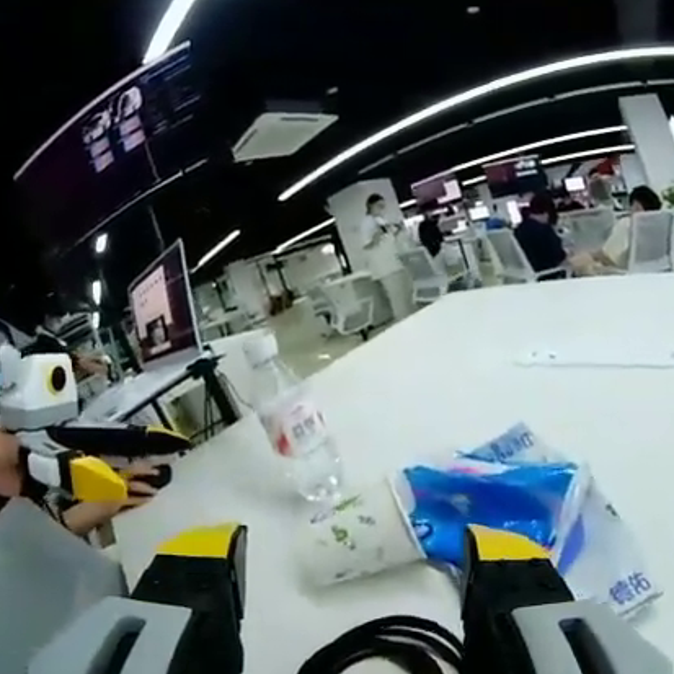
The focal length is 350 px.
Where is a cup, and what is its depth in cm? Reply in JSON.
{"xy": [363, 536], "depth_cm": 21.3}
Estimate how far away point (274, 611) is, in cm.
22.4
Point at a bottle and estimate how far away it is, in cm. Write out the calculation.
Pixel: (291, 420)
Edges: (267, 433), (317, 408)
Span in pixels = √((317 − 267)² + (433 − 408)²) = 56 px
Actual span ≈ 5.4 cm
Depth = focal length × actual span ÷ span in pixels = 350 × 5.4 ÷ 56 = 33.8 cm
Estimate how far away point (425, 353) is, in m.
0.68
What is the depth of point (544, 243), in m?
1.92
